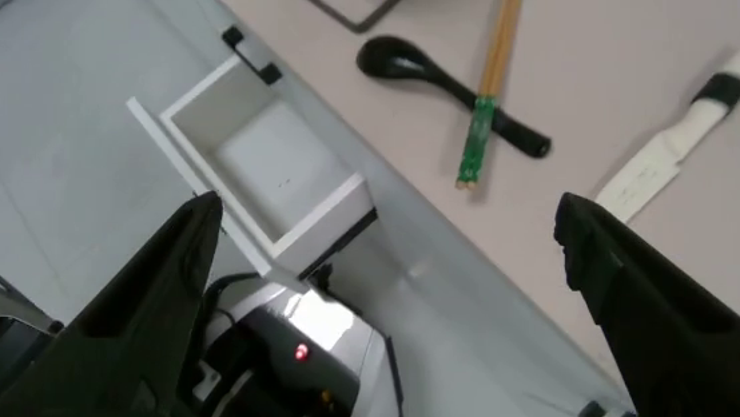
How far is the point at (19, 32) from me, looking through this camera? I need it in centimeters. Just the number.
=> 149.0
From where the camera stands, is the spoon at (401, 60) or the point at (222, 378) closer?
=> spoon at (401, 60)
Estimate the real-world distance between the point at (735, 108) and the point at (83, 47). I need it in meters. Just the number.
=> 1.716
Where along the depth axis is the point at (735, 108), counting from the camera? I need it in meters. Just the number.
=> 0.311
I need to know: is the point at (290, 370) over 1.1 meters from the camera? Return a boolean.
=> False
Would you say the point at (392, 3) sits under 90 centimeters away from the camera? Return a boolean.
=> True
